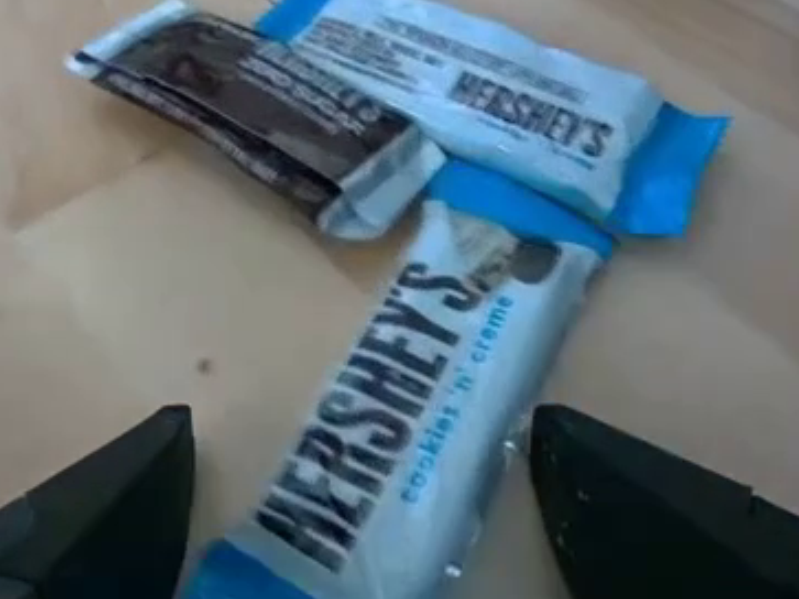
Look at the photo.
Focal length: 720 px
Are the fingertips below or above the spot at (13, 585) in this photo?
Above.

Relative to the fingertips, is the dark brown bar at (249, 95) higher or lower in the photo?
Higher.

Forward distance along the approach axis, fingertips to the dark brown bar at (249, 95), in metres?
0.043 m.

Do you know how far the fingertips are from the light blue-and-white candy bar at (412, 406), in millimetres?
9 mm.

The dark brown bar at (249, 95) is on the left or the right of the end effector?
Left.

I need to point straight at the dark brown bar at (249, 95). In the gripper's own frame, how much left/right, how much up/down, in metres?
Left by 0.020 m, then up by 0.047 m.

